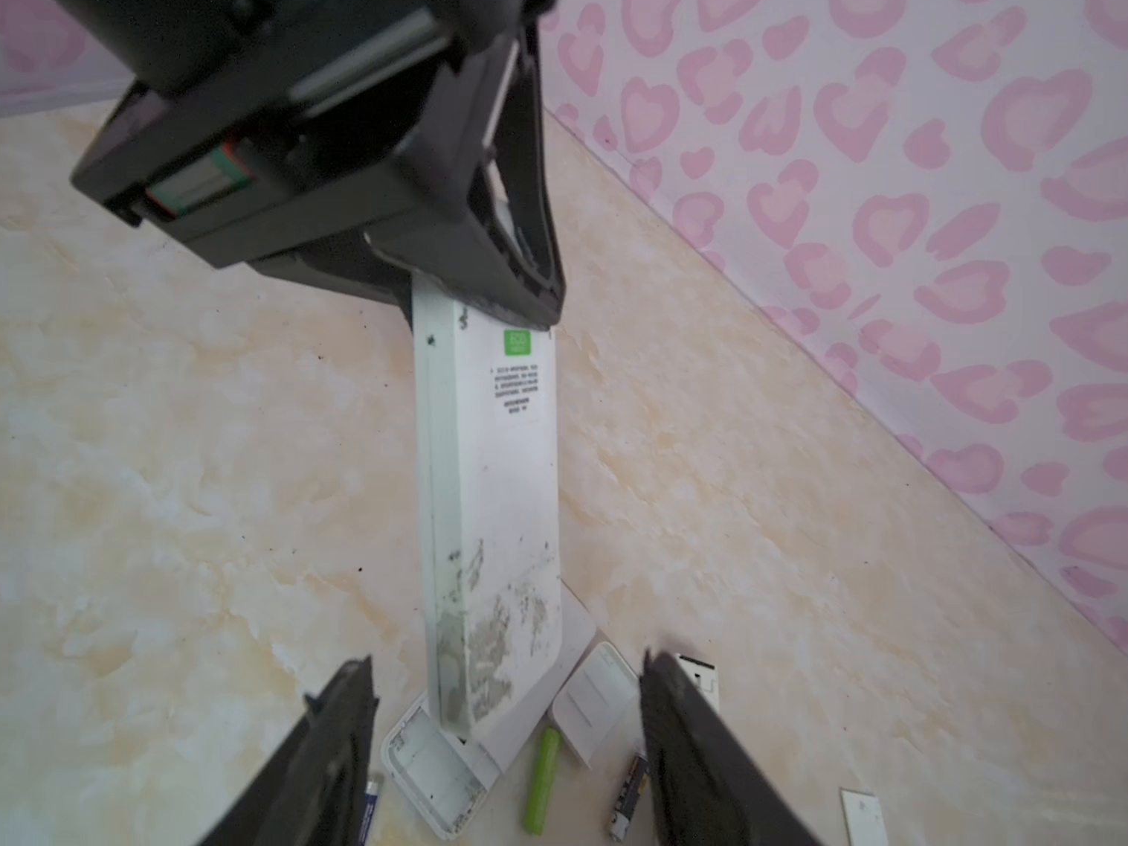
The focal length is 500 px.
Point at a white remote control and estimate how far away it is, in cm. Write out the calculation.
Pixel: (490, 510)
Endpoints: (483, 314), (495, 734)
Span in the image = √((495 − 483)² + (734 − 314)²) = 420 px
Actual span ≈ 10.6 cm
Depth = focal length × actual span ÷ span in the image = 500 × 10.6 ÷ 420 = 12.6 cm
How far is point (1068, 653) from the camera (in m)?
0.46
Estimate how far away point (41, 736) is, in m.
0.21
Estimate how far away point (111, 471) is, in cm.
26.6
